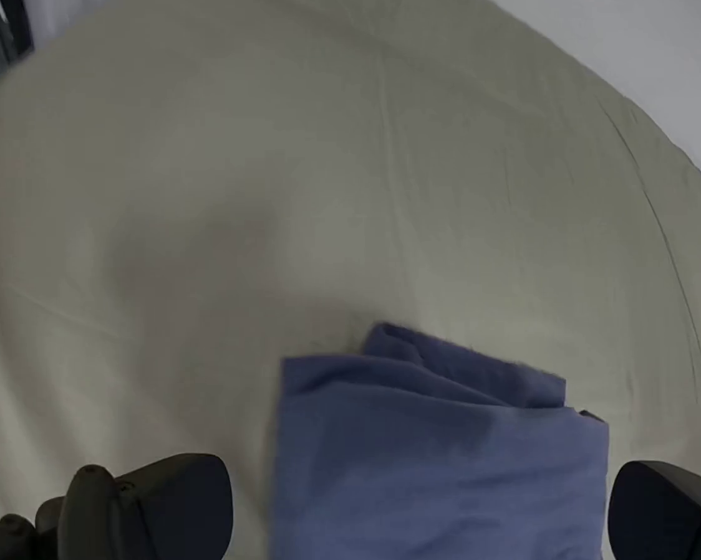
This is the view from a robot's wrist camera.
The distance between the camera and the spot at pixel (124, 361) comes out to 0.159 m.
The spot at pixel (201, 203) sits 0.208 m from the camera.
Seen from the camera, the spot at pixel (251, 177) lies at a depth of 0.224 m.
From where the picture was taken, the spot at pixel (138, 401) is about 0.154 m away.
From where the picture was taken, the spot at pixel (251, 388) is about 0.174 m away.
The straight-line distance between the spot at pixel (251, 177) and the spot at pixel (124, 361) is 0.135 m.
